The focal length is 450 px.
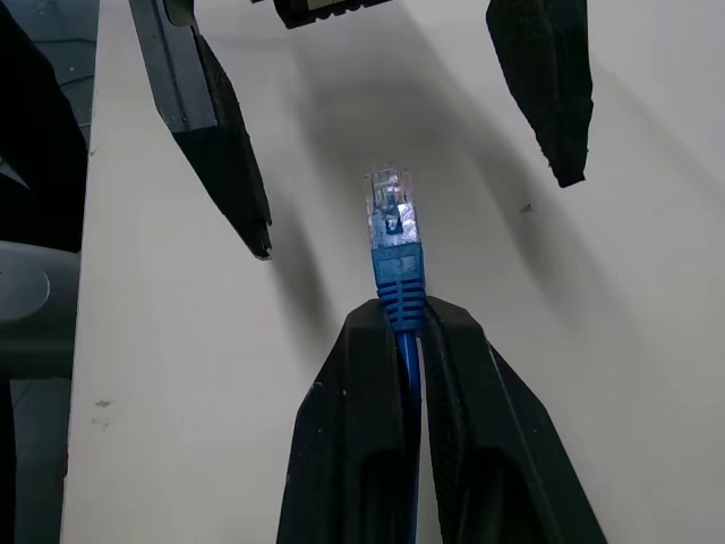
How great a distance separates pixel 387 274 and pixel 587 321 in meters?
0.09

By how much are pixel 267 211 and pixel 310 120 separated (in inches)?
4.00

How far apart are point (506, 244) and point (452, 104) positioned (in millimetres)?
75

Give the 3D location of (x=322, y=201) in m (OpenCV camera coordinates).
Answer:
(-0.013, -0.028, 0.175)

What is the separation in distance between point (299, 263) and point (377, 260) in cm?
6.6

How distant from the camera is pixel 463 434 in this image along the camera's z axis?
0.06 metres

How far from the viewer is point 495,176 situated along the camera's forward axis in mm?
179

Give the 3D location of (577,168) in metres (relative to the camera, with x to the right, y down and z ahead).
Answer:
(0.052, -0.024, 0.104)

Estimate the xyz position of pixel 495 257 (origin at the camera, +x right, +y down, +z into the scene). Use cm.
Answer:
(5.0, -0.5, 16.1)

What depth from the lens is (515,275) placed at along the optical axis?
0.16 meters

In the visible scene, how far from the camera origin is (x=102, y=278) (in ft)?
0.54

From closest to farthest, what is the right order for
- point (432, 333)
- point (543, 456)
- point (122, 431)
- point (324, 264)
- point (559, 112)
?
point (543, 456) < point (432, 333) < point (559, 112) < point (122, 431) < point (324, 264)

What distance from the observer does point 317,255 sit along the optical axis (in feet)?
0.54

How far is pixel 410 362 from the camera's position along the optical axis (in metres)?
0.09

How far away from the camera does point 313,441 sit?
0.06 metres

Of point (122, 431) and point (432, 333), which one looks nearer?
point (432, 333)

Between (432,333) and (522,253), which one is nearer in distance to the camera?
(432,333)

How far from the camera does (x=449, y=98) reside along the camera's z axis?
0.20 m

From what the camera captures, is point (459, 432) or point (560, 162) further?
point (560, 162)

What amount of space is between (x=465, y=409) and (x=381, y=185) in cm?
6.0

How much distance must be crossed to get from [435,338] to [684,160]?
0.548ft

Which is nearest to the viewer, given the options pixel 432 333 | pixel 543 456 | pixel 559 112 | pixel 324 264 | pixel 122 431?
pixel 543 456

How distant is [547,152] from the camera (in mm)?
111
